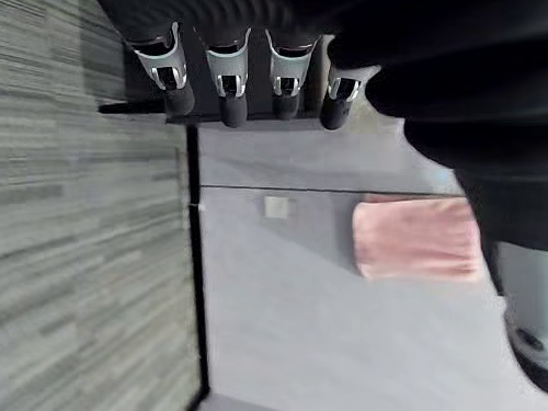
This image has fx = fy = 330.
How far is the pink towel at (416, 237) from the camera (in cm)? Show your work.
Actual size ~ 24.3 cm
Edge pixels: (416, 275), (418, 199)
Size in pixels = sqrt((418 - 416)**2 + (275 - 199)**2) = 76 px
Distance = focal length * actual size / size in pixels = 330 * 24.3 / 76 = 105.5 cm
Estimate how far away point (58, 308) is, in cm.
82.9
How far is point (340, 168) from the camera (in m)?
1.102
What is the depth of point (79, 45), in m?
0.835
